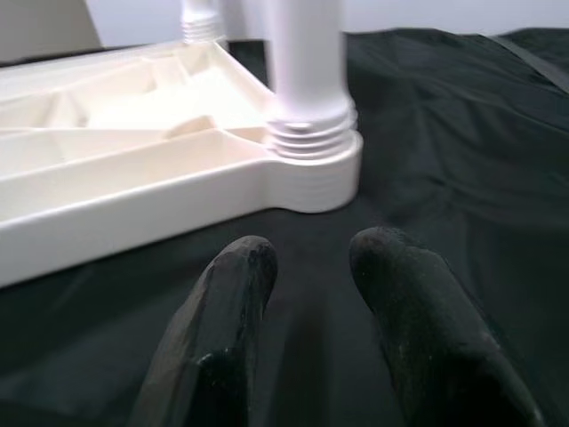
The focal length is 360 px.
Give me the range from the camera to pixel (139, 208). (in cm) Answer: Approximately 17.4cm.
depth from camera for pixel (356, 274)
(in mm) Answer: Roughly 99mm from the viewpoint.
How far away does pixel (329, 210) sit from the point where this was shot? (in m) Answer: Pixel (329, 210) sits about 0.201m away.
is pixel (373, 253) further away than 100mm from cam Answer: no
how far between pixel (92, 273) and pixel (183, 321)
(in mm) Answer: Around 139mm, point to point.
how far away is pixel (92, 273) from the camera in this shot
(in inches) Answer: Roughly 7.0in.
